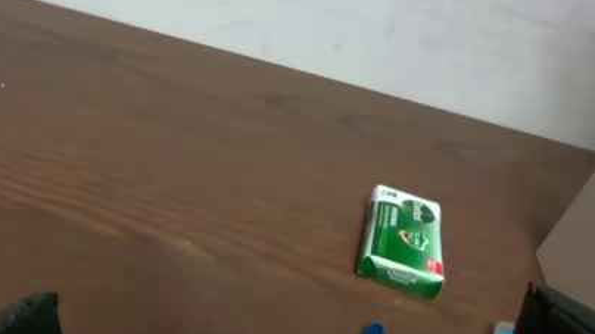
i need the depth for the point at 442,83
Tell me briefly.
Around 24.0 inches.
Determine whether the point at 567,44 is located at a distance greater than 10 inches from the camera.
Yep.
Tell me if the point at 432,15 is beyond 29 inches from the camera.
Nope.
